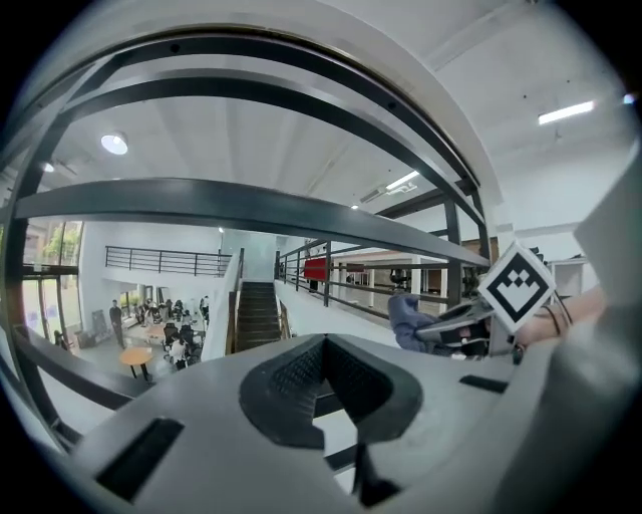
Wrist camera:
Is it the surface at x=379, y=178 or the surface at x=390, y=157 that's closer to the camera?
The surface at x=390, y=157.
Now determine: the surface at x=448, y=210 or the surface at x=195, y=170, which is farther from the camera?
The surface at x=195, y=170.
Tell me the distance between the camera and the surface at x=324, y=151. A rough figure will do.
355 centimetres.
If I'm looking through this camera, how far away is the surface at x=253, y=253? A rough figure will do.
726 centimetres.
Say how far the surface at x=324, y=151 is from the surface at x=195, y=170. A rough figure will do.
445 centimetres.
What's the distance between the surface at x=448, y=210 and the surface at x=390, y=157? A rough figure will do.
369 centimetres.
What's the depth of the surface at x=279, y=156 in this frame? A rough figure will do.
377 centimetres.
